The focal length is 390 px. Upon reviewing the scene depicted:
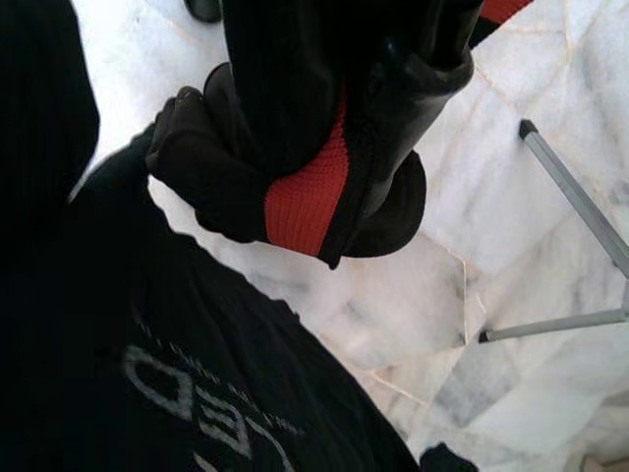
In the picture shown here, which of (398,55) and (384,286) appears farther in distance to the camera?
(384,286)

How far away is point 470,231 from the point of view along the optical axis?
31.83 inches

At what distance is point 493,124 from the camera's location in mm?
751

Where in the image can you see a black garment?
(296, 197)

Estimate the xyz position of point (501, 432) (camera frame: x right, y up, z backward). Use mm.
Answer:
(481, -496, -1019)

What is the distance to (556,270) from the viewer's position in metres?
0.905

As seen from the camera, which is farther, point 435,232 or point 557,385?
point 557,385

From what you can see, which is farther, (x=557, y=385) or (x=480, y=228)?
(x=557, y=385)

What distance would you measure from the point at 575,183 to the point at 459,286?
0.294 meters

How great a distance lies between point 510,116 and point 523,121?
2.9 cm

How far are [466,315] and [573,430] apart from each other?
1.890ft

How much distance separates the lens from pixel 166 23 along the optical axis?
55.6 cm

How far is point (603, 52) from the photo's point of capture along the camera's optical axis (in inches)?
30.58

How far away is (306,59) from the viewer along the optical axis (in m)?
0.077

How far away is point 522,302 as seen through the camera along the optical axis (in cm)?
90.5

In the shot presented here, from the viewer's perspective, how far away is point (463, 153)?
0.751 meters

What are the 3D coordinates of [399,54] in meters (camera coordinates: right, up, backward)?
(0.016, 0.036, -0.076)

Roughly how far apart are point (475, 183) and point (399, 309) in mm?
294
